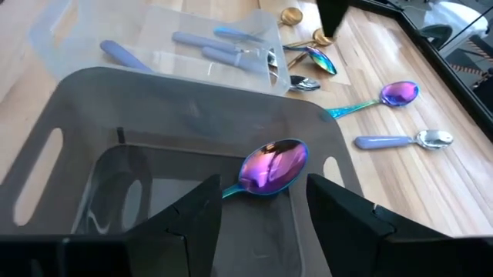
Left of the end effector or right of it, where's the iridescent spoon located at (x=274, y=166)?
Answer: right
Left of the end effector or right of it, where's the dark tray located at (x=115, y=91)?
Answer: left
Quick check: fingertips to the iridescent spoon located at (x=274, y=166), along the approach axis, how far in cm?
Answer: 8.7
How much does the wrist need to advance for the fingertips to be even with the dark tray located at (x=115, y=91) in cm?
Answer: 8.1
